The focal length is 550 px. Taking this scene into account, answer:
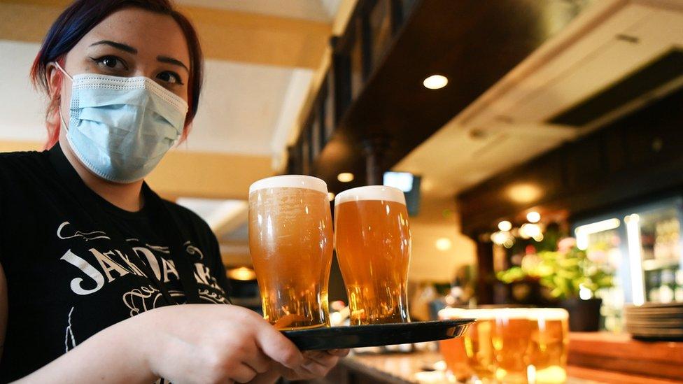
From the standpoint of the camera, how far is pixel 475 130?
5.14m

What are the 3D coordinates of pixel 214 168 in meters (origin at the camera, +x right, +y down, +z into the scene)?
(-1.31, -0.24, 5.69)

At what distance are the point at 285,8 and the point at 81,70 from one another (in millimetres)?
2516

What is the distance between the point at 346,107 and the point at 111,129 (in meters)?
2.24

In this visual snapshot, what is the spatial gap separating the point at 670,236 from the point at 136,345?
4939 mm

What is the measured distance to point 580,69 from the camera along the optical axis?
12.4ft

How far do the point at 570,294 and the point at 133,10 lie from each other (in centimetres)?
259

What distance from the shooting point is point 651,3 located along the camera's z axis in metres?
2.89

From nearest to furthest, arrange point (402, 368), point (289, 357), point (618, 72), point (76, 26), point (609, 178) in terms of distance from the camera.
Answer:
point (289, 357), point (76, 26), point (402, 368), point (618, 72), point (609, 178)

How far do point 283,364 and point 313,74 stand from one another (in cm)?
391

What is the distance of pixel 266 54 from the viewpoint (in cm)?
354

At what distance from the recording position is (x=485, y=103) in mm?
4414

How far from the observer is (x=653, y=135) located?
409cm

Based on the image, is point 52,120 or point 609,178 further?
point 609,178

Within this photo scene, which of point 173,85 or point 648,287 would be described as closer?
point 173,85

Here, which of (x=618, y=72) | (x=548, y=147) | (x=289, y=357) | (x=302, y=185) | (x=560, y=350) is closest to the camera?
(x=289, y=357)

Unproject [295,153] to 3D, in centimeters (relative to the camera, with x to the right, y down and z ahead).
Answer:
(-42, -35, 506)

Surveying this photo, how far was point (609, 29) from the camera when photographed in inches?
126

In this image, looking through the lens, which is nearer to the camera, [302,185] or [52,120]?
[302,185]

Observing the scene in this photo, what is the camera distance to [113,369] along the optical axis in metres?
0.58

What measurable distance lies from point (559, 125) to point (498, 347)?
386cm

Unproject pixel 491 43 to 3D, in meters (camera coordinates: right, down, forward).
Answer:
(0.59, -0.59, 2.17)

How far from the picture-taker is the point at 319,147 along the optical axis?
3873 millimetres
